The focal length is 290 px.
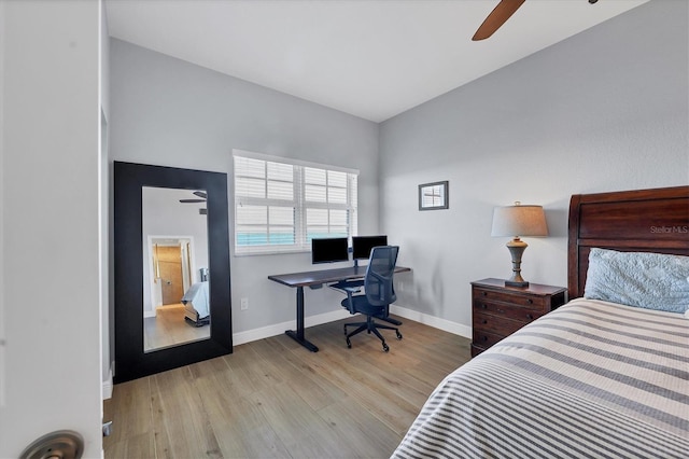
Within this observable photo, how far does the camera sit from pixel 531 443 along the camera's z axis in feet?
2.83

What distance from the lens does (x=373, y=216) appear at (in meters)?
4.43

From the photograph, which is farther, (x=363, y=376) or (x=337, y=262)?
(x=337, y=262)

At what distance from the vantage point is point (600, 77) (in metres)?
2.39

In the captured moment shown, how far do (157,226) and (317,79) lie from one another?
222 cm

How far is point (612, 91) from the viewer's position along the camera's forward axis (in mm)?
2336

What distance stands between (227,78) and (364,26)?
1580 millimetres

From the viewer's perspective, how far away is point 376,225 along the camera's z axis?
14.7 feet

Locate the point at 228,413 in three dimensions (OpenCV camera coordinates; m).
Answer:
(-0.81, 1.28, 2.01)

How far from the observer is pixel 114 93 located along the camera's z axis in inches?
97.8

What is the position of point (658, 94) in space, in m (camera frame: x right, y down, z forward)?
(2.32, -1.00, 2.13)

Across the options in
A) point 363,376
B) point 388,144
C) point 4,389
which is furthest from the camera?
point 388,144

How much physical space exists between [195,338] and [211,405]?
0.85 metres

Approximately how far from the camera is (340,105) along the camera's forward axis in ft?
12.6

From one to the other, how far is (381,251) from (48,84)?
111 inches

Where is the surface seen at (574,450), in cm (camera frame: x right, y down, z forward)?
(64, 61, 80)

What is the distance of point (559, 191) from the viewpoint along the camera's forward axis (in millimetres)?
2629

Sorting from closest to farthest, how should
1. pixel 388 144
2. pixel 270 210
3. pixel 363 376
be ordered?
pixel 363 376
pixel 270 210
pixel 388 144

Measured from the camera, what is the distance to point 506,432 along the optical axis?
35.9 inches

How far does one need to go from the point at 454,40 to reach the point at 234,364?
355 cm

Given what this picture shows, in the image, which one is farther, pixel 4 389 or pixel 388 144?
pixel 388 144

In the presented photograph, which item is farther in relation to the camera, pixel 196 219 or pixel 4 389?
pixel 196 219

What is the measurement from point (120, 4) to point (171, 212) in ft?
5.26
